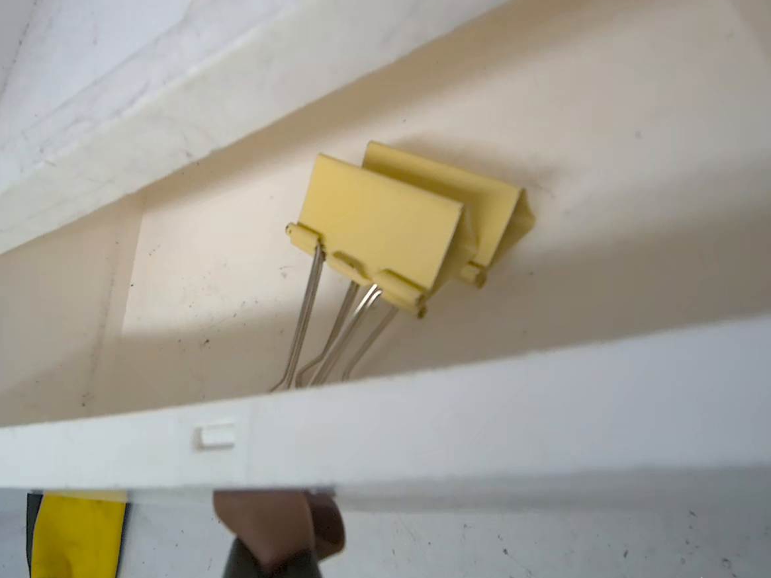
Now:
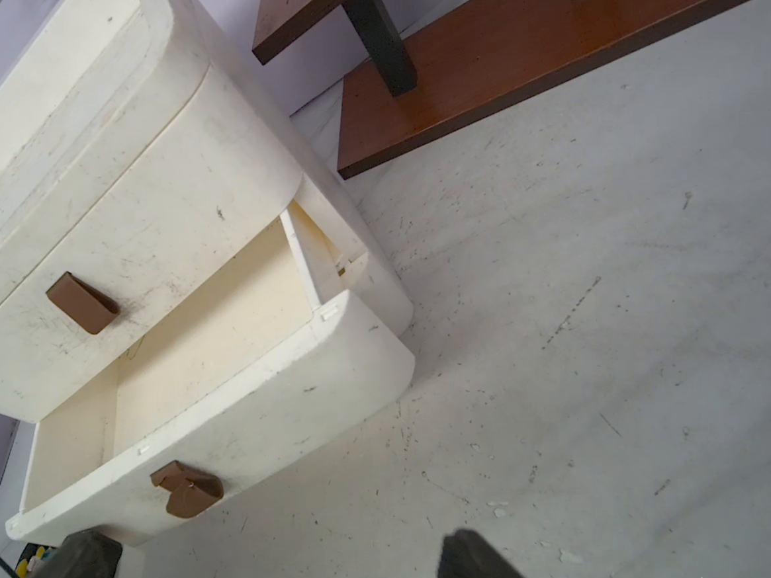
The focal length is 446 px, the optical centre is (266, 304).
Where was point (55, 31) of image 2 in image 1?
out of view
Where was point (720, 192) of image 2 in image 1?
out of view
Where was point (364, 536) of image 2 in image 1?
out of view
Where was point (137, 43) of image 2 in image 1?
out of view
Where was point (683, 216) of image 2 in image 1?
out of view
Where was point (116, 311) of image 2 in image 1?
hidden
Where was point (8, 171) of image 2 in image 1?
out of view
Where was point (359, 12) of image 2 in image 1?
out of view
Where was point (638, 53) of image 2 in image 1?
out of view
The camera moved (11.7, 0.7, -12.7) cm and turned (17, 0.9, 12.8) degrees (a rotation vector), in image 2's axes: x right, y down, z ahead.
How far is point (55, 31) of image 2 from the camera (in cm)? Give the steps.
Same point in image 1: out of view, so can't triangulate
Depth by eye ≈ 32.5 cm
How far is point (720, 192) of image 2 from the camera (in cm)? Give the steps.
Same point in image 1: out of view, so can't triangulate
Depth by eye ≈ 25.6 cm
